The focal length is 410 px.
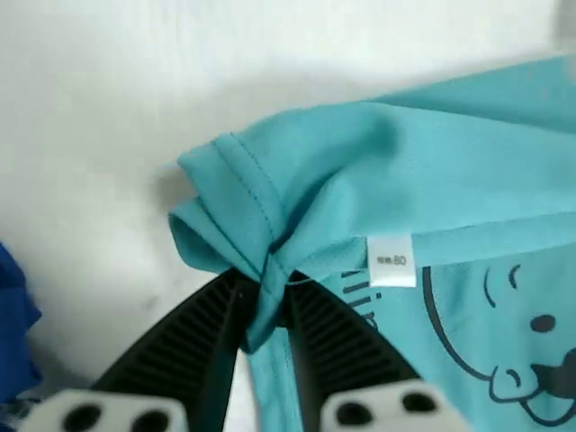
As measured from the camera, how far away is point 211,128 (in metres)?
0.153

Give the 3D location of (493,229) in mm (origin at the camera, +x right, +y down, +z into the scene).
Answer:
(76, 5, 152)

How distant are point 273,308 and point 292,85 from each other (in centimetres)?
7.9

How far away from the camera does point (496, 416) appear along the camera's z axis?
0.179 m

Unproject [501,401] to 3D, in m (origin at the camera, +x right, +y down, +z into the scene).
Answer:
(0.093, 0.081, 0.178)

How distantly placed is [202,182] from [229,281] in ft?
0.106

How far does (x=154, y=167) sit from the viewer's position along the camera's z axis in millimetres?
158

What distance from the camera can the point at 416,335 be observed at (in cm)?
17.1

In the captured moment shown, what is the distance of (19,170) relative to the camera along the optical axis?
0.159 m

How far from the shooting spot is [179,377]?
0.277 feet

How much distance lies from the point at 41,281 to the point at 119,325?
3.7 centimetres

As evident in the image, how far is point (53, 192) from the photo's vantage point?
16.1 cm

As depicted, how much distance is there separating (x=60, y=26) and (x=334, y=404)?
0.151 meters

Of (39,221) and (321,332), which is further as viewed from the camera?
(39,221)

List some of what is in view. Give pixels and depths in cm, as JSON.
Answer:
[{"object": "teal shirt", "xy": [433, 171], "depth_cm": 13.3}]

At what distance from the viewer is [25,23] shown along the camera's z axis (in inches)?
5.63

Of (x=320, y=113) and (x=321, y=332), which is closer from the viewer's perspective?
(x=321, y=332)

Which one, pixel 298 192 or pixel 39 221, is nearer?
pixel 298 192
